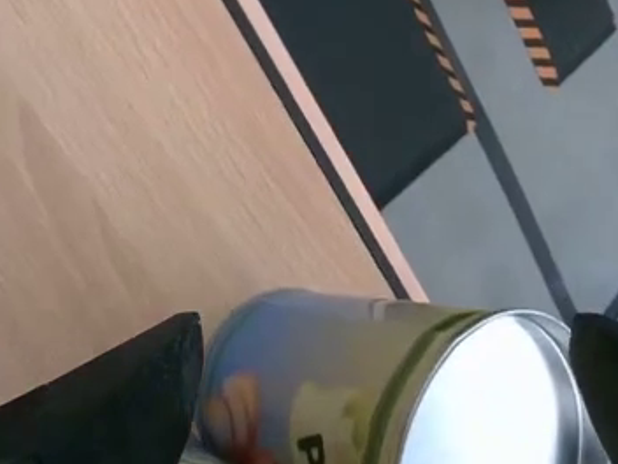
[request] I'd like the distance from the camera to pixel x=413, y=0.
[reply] Its depth is about 55.6 inches.
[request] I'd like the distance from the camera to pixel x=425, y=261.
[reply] Its depth is about 55.9 inches.
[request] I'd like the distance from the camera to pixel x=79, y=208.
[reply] Its depth is about 6.6 inches.
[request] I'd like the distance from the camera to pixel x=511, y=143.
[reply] Its depth is about 63.4 inches.
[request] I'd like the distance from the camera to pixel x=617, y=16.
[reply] Its depth is about 75.8 inches.
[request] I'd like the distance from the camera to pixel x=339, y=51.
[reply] Its depth is about 50.8 inches.
